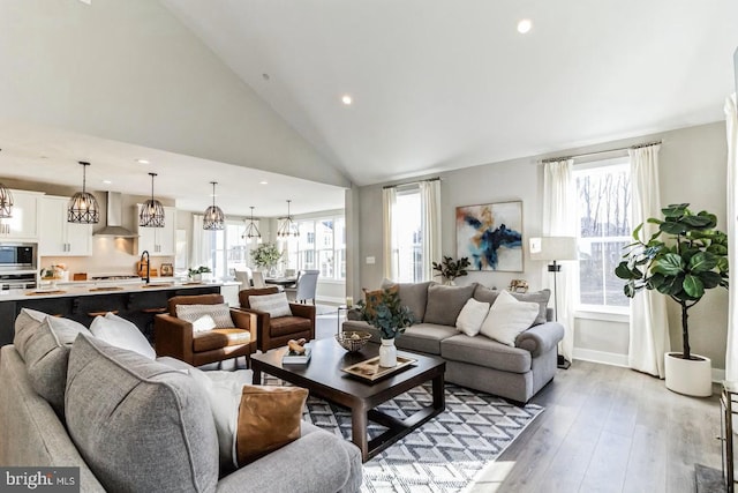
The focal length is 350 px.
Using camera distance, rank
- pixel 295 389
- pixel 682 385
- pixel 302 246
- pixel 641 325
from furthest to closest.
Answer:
1. pixel 302 246
2. pixel 641 325
3. pixel 682 385
4. pixel 295 389

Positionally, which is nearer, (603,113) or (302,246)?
(603,113)

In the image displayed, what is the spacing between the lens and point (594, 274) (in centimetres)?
448

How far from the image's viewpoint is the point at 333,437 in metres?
1.38

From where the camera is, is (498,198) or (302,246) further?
(302,246)

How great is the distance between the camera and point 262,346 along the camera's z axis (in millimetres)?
4305

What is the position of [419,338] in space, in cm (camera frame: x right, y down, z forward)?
(53, 97, 372)

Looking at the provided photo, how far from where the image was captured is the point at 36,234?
19.2 feet

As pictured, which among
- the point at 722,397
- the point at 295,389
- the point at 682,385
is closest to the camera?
the point at 295,389

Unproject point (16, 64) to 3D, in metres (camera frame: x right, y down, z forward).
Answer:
(-3.12, -1.61, 3.14)

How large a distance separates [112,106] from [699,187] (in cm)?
621

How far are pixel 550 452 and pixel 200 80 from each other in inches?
204

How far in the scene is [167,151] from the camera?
4.10m

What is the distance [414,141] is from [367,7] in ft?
6.71

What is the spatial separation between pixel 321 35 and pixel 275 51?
0.71 metres

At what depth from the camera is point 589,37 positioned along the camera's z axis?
3.15m

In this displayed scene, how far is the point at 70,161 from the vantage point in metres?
4.56

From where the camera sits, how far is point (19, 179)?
587 cm

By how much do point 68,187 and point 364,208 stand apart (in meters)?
5.42

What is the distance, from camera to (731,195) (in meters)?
3.09

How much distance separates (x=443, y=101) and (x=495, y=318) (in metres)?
2.61

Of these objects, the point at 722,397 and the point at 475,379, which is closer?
the point at 722,397

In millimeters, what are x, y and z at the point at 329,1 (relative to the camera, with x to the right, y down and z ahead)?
(-384, -2361, 3418)
